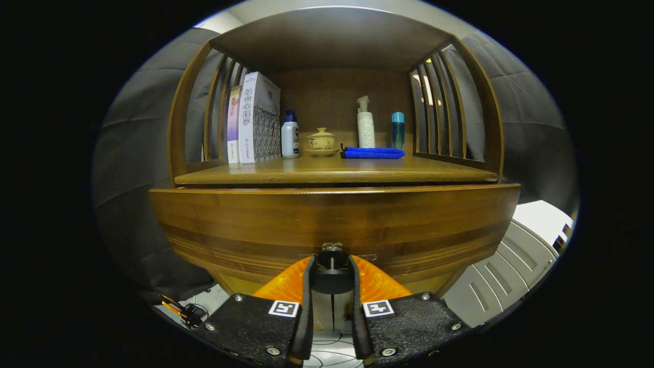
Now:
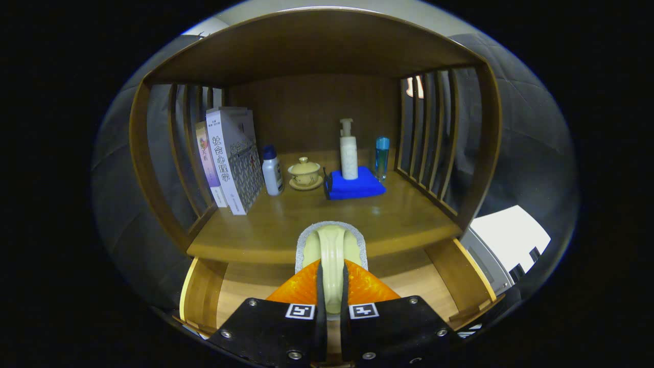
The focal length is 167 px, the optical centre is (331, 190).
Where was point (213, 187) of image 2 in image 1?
[230, 141]
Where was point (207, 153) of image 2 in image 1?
[235, 108]
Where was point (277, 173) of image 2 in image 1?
[295, 135]
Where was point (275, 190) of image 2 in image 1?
[290, 151]
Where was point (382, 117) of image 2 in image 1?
[397, 105]
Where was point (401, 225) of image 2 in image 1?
[424, 167]
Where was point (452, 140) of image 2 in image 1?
[456, 99]
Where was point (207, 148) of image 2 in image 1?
[236, 105]
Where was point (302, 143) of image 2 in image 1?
[322, 125]
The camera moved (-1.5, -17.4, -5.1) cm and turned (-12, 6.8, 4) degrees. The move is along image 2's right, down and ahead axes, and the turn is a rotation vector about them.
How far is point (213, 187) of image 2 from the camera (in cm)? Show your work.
Same point in image 1: (230, 141)
Lens distortion: too large to triangulate
Depth by eye ≈ 32.3 cm
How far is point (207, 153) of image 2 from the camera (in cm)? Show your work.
Same point in image 1: (235, 108)
Lens distortion: too large to triangulate
Depth by eye ≈ 28.0 cm
